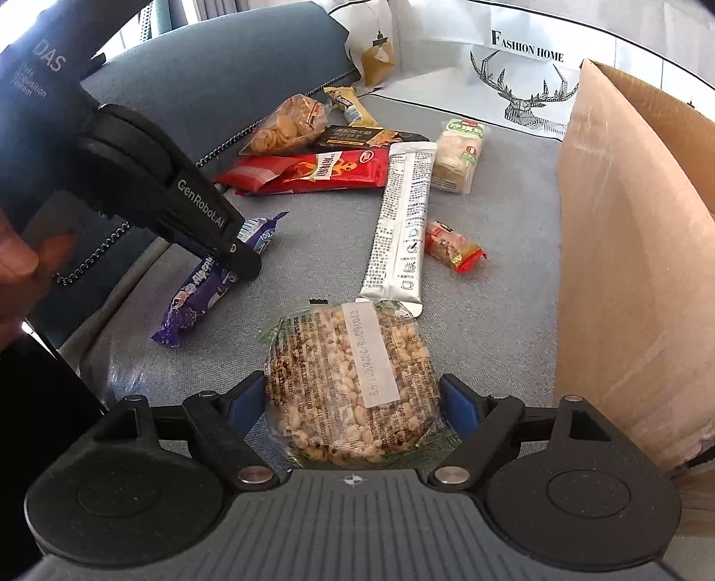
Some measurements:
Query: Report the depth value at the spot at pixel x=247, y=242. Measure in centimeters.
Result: 21.1 cm
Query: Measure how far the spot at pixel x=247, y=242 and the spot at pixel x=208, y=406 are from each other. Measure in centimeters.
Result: 14.5 cm
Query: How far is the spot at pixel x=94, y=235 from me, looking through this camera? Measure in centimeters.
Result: 19.2 cm
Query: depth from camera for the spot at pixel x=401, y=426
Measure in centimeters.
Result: 11.3 cm
